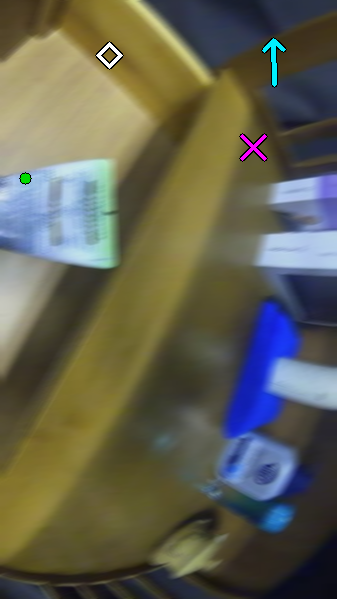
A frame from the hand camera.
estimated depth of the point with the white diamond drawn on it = 183 millimetres.
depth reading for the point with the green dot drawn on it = 88 millimetres.
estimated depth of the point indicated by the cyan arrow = 146 millimetres.
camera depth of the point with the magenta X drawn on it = 216 millimetres.
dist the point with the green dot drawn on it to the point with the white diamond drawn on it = 196 millimetres.
